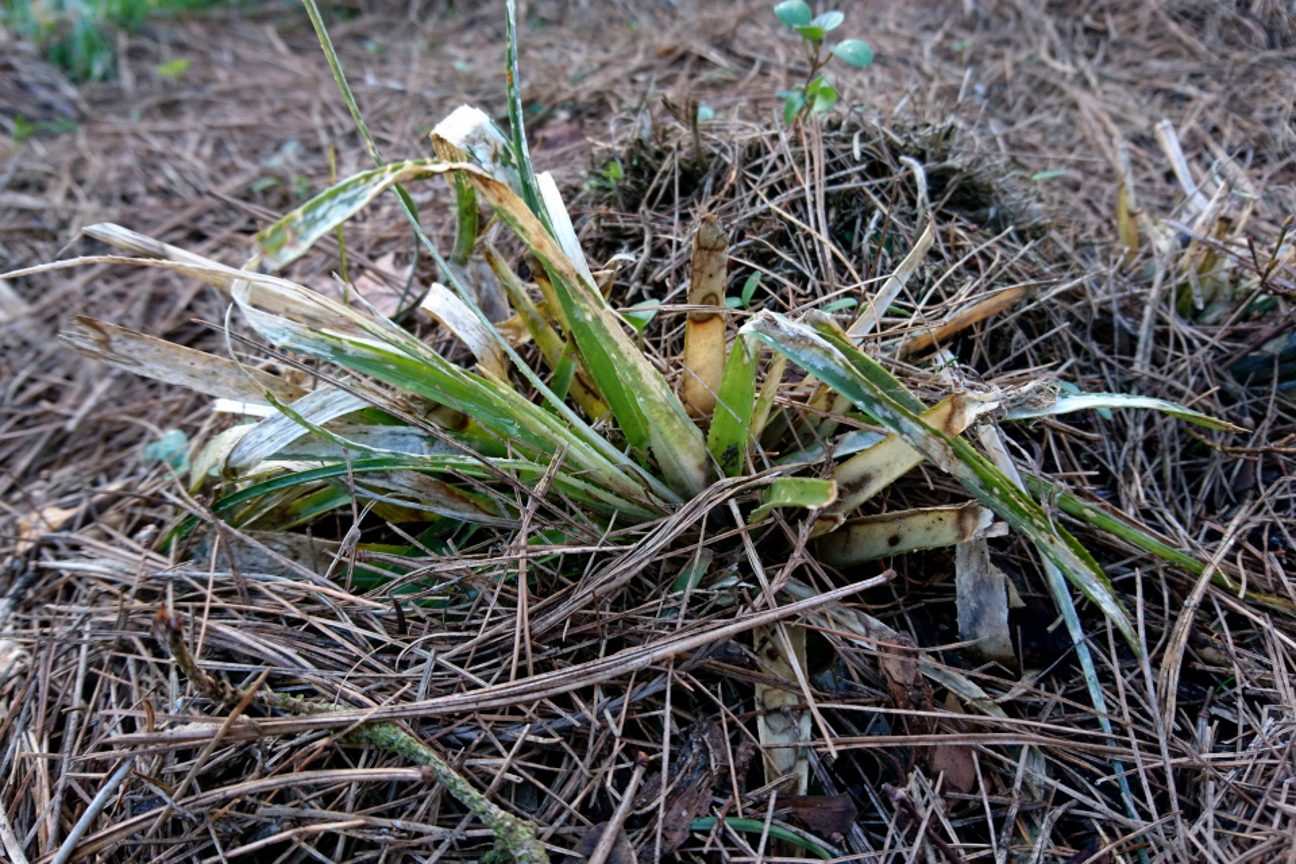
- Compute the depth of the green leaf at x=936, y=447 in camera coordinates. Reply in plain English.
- The picture puts the green leaf at x=936, y=447 at a depth of 31.6 cm.
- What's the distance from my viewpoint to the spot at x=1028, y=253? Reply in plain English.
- Along the camera's viewing axis, the spot at x=1028, y=253 is 51.5 cm out.
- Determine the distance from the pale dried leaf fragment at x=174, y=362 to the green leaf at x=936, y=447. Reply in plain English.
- A string stretched from the pale dried leaf fragment at x=174, y=362 to the green leaf at x=936, y=447 would measure 33.2 cm.
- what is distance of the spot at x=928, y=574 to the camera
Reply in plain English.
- From the viewpoint of this photo, the spot at x=928, y=574 is 39.5 cm away.
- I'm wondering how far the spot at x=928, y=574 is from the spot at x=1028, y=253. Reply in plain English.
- The direct distance between the spot at x=1028, y=253 and the spot at x=928, y=574 works out to 23.4 cm.
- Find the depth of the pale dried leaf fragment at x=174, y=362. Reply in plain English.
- Measured from the camera, the pale dried leaf fragment at x=174, y=362 is 38.7 cm away.
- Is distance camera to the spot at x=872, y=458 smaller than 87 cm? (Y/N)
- Y
